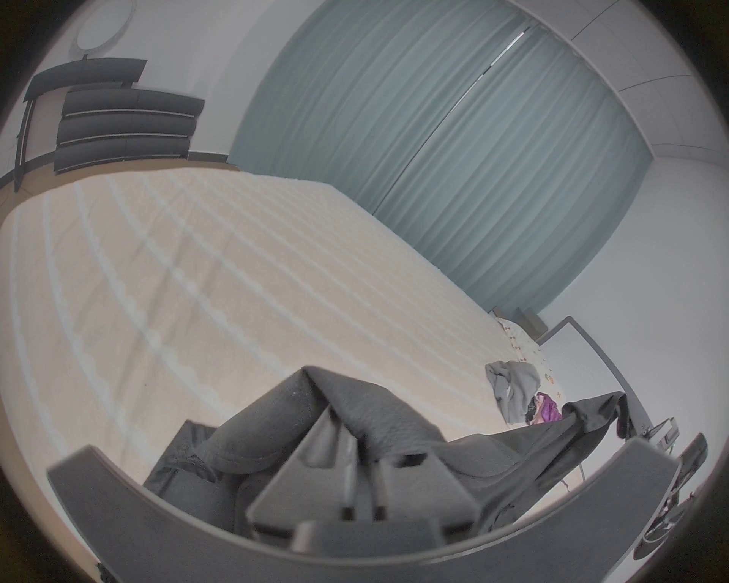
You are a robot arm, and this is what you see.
Estimate the distance between the camera and point (492, 133). Give it in mm. Tell me briefly.
Answer:
Roughly 989 mm from the viewpoint.
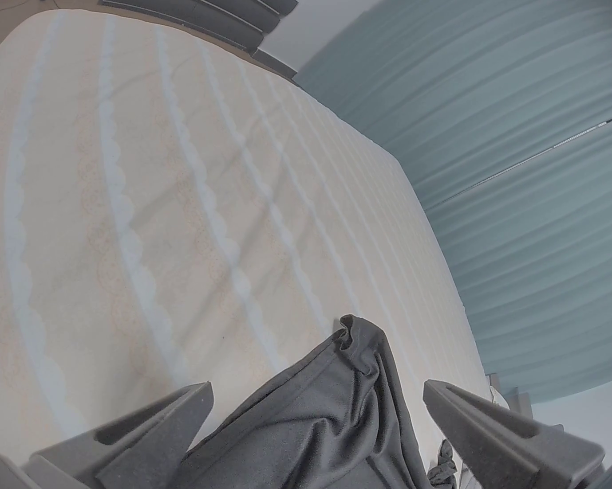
Estimate the distance between the camera and point (392, 417). Give it in mm. Tell me briefly.
Answer:
Roughly 206 mm from the viewpoint.
